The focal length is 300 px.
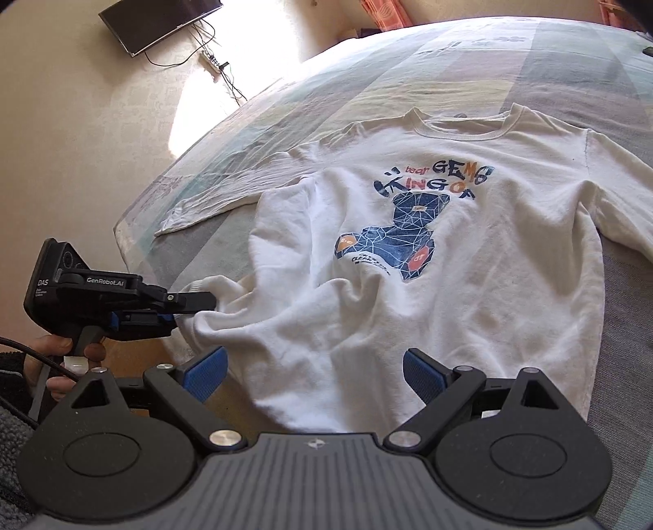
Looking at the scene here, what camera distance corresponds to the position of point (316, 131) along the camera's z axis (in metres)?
0.544

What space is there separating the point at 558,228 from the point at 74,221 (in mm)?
1968

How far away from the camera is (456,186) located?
27.9 centimetres

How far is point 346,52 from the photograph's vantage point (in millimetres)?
1080

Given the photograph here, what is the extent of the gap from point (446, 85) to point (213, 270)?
0.520 meters

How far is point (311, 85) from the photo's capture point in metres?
0.846

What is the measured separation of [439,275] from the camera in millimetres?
225

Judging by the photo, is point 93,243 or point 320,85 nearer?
point 320,85

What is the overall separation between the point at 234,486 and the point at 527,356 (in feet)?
0.611

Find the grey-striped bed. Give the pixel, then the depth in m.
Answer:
(469, 69), 0.451 m

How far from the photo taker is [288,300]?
0.263 m

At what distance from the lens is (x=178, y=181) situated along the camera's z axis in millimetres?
881

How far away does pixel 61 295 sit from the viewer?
190 millimetres

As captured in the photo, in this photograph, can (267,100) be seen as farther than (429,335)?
Yes

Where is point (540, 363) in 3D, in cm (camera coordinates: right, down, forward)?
(14.1, 5.3, 14.8)

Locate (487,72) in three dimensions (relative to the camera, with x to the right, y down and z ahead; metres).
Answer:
(0.326, -0.395, 0.409)

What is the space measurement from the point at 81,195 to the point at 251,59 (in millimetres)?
1459

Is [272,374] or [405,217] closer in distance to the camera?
[272,374]
